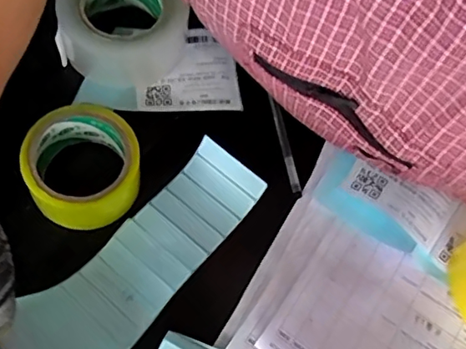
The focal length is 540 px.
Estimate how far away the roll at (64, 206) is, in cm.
47.5
